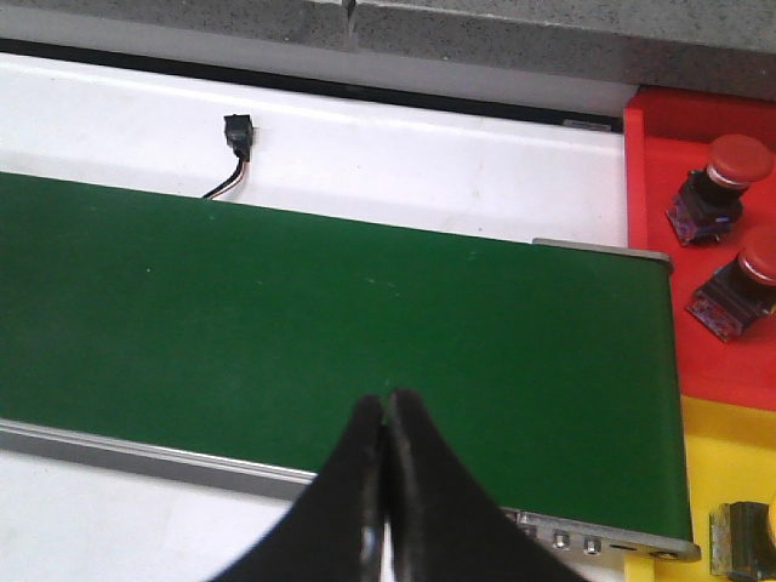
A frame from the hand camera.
**Question:** To approach the red button at <740, 158> from its side facing toward the gripper, should you come in from the left or right, in the camera's view?
[1] left
[2] right
**Answer:** [1]

**Question:** Stitching this image onto the left end of a panorama, would the red tray at <672, 126> sit nearer the stitch line than the far edge?
[1] no
[2] yes
**Answer:** [2]

**Question:** If this photo were printed on thin paper and viewed from the back against a light, which side would the red tray at <672, 126> be on, left or right?
[1] right
[2] left
**Answer:** [2]

